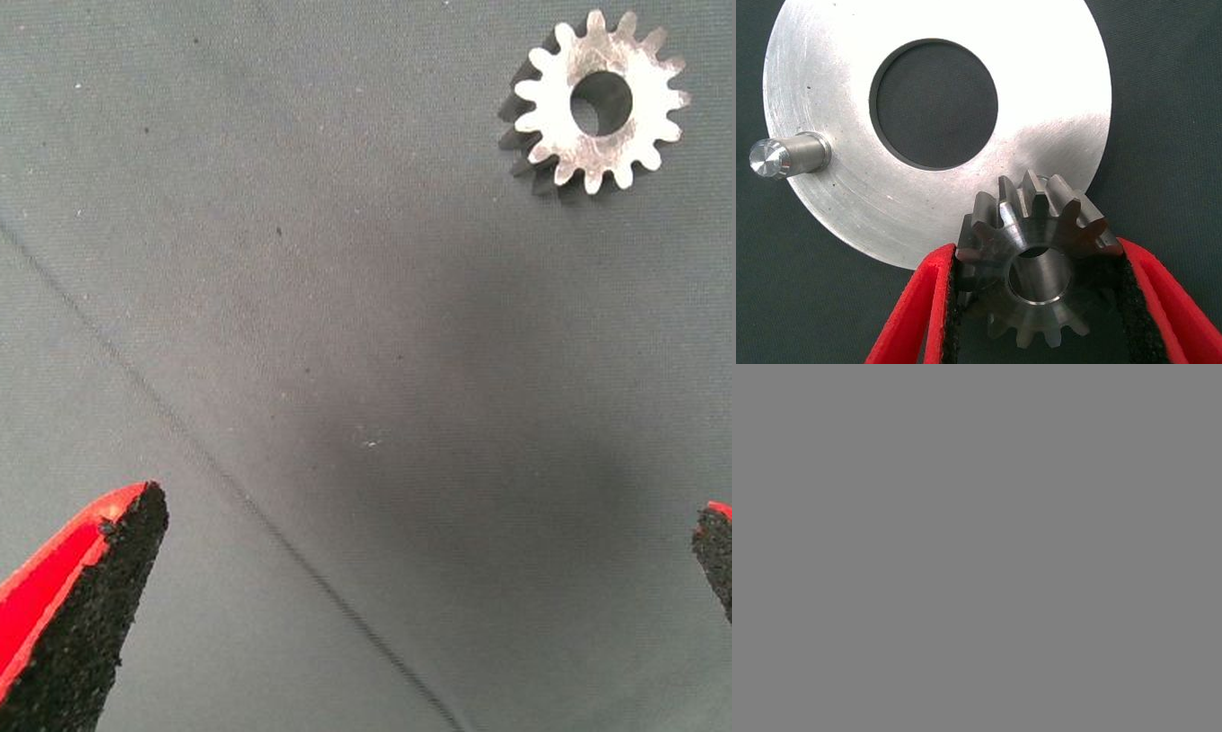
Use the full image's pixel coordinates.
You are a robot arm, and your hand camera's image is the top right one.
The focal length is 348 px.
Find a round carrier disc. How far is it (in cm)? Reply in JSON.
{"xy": [831, 68], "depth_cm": 13.6}
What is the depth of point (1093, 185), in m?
0.143
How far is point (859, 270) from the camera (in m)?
0.153
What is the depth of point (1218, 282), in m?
0.149
